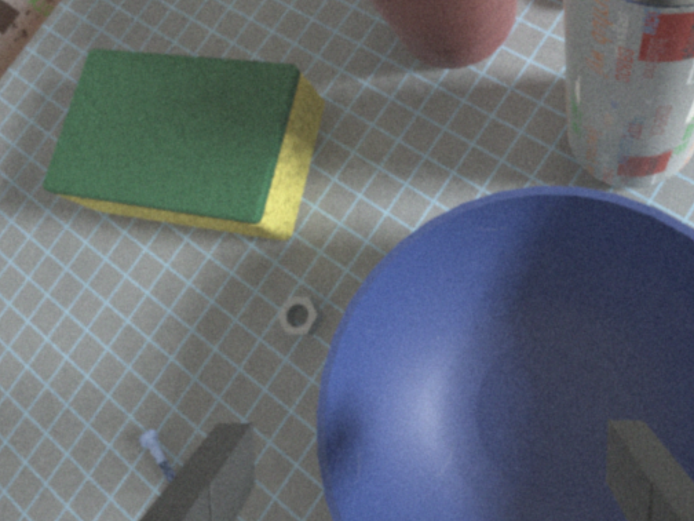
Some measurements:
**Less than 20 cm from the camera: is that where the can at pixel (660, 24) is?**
yes

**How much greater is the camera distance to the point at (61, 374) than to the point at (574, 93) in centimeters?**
Just about 12.4 cm.

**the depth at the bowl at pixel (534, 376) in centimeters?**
24.0 cm from the camera.

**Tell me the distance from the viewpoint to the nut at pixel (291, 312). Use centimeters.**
28.1 cm from the camera.

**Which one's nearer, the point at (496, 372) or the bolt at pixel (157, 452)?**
Should be the point at (496, 372).

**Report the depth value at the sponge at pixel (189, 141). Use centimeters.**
I'd estimate 28.2 cm.

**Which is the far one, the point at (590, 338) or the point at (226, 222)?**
I'd go with the point at (226, 222).

